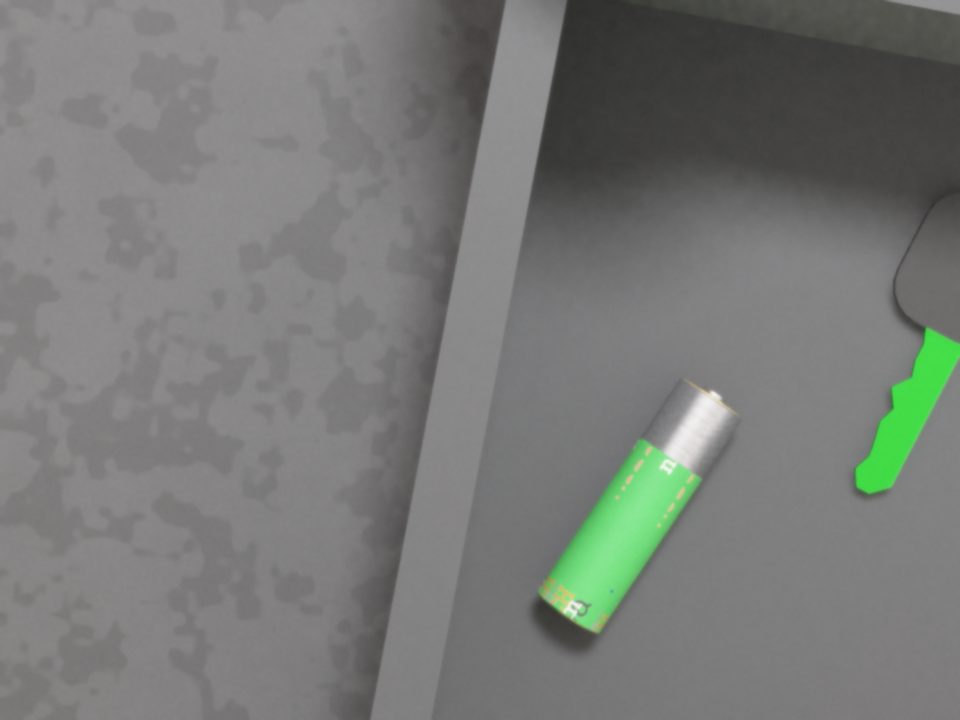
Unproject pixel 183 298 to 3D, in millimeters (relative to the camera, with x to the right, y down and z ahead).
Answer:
(-58, -12, 577)

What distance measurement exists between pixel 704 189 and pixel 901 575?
84 mm

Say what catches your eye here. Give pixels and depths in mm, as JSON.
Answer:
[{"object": "battery", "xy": [639, 505], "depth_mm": 560}]

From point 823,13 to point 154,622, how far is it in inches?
6.89

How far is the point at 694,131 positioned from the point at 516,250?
3.31 inches

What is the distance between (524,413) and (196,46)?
96 millimetres

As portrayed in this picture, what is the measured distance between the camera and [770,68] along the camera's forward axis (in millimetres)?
573

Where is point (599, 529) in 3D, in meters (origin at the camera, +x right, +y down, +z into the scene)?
(0.023, 0.032, 0.561)

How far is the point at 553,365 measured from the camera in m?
0.574

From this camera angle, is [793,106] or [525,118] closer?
[525,118]

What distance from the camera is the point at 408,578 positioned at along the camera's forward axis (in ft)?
1.647

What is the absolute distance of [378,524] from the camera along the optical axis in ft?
1.893

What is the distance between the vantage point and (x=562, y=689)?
574mm

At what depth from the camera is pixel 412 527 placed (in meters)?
0.502

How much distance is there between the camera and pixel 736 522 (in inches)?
22.59

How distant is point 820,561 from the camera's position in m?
0.574

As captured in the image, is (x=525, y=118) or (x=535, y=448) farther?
(x=535, y=448)
